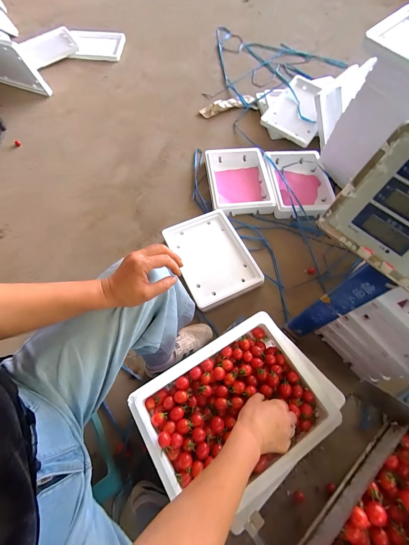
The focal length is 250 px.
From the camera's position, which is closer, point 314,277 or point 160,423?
point 160,423

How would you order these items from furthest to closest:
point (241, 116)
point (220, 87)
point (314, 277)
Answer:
point (220, 87)
point (241, 116)
point (314, 277)

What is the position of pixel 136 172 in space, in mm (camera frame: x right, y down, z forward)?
(-314, -460, 1151)

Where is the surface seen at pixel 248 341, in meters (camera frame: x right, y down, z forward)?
(0.098, 0.153, 0.561)

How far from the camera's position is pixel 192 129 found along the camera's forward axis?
1.288m

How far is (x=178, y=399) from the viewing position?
19.60 inches

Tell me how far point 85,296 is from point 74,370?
0.453 feet

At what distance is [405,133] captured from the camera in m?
0.291

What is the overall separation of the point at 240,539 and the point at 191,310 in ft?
2.079

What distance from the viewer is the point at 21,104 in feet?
4.341

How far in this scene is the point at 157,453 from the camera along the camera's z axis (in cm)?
45.3

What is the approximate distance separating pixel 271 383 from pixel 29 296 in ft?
1.515

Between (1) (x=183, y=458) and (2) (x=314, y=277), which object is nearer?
(1) (x=183, y=458)

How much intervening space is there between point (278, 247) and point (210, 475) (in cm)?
81.7

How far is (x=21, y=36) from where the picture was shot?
1.528 meters

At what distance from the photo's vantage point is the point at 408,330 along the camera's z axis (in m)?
0.547

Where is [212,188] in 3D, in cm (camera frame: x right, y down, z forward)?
(3.5, -36.4, 108.9)

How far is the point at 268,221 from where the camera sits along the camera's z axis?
1.078m

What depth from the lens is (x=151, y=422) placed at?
0.486 m

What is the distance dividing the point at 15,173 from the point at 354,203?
135.2 centimetres

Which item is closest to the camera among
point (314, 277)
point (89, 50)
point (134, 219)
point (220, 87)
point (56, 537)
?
point (56, 537)

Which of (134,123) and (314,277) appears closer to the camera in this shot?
(314,277)

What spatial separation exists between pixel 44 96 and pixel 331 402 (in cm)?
182.1
